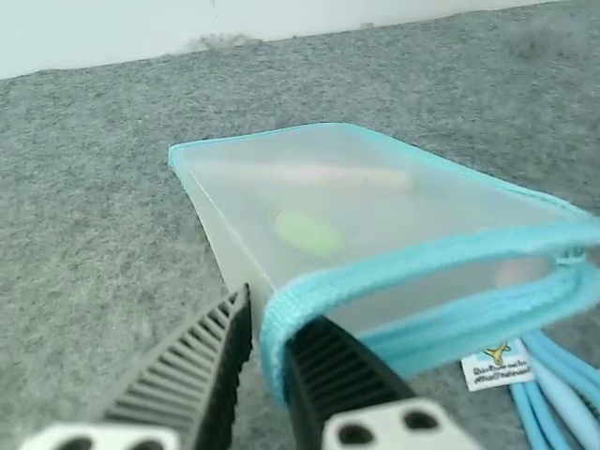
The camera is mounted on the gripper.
Which would the camera see as farther away: pixel (4,410) or pixel (73,143)? Tell me briefly. -> Probably pixel (73,143).
How much distance separates the camera from pixel (449,380)? Tell me briefly. -> 17.7 centimeters from the camera.
what depth is pixel (119,121) at
Tell me briefly. -> Its depth is about 29.3 centimeters.
